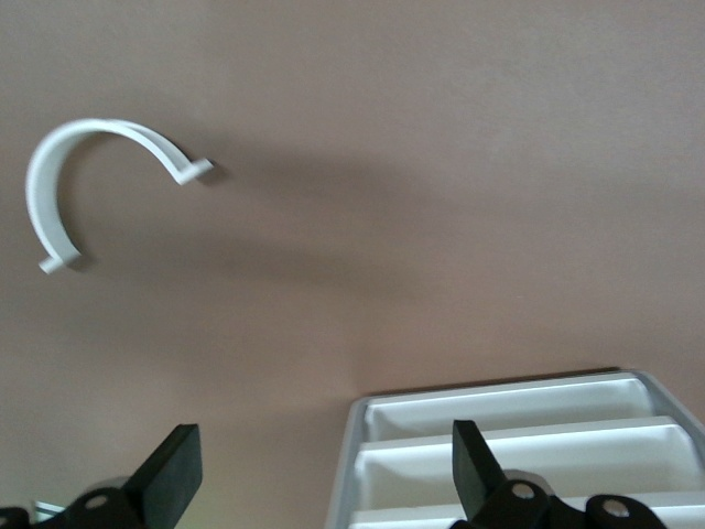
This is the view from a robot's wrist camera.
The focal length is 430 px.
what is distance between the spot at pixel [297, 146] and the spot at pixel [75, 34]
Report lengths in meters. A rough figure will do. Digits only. 0.21
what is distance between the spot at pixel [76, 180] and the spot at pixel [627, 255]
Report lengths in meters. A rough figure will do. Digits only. 0.50
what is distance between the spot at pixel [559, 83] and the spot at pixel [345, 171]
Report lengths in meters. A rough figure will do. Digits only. 0.18
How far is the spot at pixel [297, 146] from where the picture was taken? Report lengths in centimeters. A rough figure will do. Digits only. 36
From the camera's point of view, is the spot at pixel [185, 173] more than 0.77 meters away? No
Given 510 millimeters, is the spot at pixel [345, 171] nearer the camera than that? Yes
